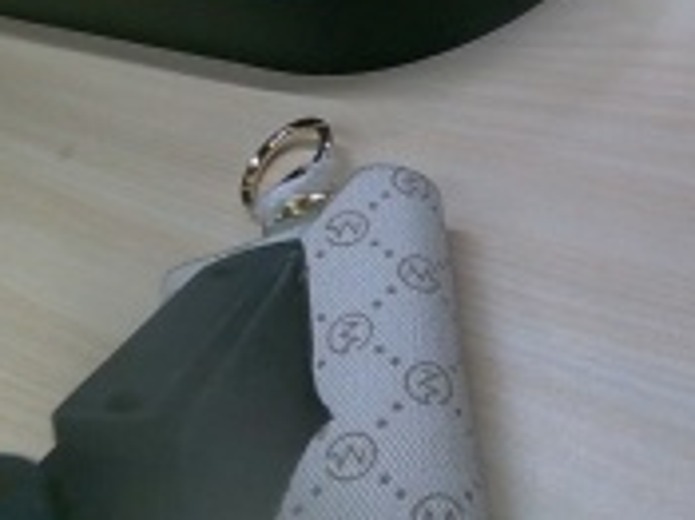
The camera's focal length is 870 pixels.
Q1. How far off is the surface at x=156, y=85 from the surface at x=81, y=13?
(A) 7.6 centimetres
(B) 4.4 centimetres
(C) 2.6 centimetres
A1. B

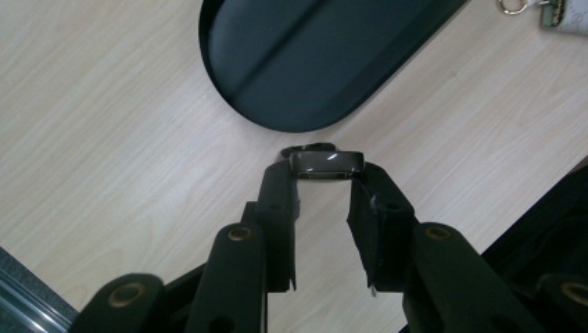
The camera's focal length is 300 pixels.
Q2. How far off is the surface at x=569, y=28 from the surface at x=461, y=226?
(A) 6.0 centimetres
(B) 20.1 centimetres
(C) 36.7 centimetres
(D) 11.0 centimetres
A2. B

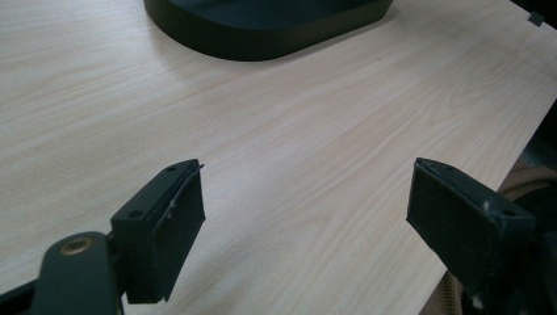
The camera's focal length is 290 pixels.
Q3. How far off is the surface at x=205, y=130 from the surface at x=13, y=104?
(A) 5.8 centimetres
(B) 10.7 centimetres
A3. B

